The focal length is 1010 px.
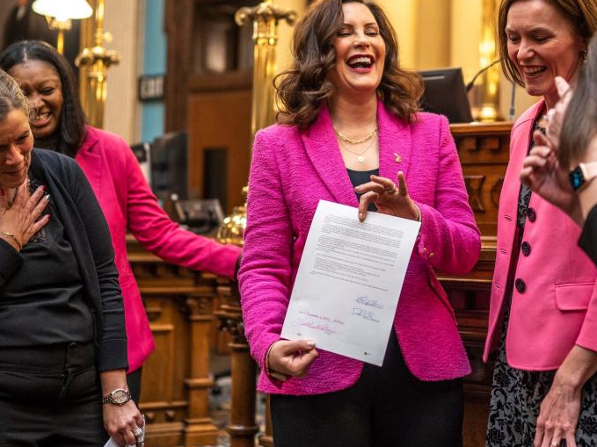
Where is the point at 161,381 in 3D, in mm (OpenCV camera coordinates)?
(-664, 766, 4989)

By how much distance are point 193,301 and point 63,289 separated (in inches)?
118

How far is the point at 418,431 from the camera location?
1.92 m

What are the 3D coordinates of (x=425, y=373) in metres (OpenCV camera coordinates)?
(0.24, 0.28, 1.90)

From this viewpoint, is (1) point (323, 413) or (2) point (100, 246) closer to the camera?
(1) point (323, 413)

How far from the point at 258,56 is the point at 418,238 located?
1948mm

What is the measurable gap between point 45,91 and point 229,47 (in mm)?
7384

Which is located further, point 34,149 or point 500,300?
point 34,149

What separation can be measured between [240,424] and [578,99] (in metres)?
2.28

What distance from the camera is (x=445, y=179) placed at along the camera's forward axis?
2.05 meters

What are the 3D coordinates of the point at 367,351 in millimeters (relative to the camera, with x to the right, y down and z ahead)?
(124, 227, 1806)

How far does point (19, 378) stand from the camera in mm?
2043

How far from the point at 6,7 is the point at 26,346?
9.70 meters

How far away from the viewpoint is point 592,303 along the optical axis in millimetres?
1696

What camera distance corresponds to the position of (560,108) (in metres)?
1.50

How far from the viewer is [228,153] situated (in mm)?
9455

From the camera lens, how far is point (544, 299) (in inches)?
70.1

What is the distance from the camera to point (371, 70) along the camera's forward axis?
6.71 feet

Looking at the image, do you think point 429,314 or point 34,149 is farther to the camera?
point 34,149

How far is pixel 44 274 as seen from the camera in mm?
2113

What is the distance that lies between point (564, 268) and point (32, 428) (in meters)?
1.10
